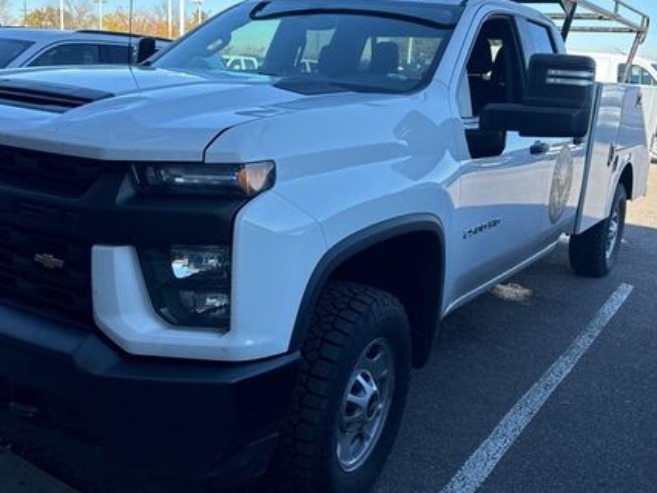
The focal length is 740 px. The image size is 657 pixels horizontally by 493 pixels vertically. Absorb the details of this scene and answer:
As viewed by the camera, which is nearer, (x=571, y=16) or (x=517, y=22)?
(x=517, y=22)

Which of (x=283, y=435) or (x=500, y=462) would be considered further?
(x=500, y=462)

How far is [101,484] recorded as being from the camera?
9.33 ft

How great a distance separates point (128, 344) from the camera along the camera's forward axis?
2007 mm

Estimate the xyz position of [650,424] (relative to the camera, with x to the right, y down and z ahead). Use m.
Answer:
(1.60, 0.89, 3.85)

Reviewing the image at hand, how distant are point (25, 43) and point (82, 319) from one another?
4.73m

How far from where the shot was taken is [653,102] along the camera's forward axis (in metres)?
7.32

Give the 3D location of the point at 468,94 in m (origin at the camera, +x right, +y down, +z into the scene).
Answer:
(0.67, -0.73, 3.55)

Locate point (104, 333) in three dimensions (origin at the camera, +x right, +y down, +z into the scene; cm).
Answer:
(-63, 25, 205)

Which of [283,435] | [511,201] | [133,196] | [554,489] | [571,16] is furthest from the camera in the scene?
[571,16]

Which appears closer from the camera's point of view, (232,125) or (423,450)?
(232,125)

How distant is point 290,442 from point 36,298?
3.04 feet

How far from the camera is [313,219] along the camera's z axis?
2231 millimetres

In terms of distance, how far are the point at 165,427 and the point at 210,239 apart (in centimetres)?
53

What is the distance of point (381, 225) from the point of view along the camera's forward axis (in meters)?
2.61

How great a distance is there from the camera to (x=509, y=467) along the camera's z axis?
3.30 meters

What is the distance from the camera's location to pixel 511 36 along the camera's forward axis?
410cm

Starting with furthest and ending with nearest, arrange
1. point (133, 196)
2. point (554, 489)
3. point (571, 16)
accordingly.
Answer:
point (571, 16)
point (554, 489)
point (133, 196)

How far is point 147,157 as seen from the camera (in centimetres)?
198

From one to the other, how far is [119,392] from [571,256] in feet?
16.9

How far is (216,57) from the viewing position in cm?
365

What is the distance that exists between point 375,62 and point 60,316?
6.34 ft

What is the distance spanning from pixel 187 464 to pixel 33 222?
82cm
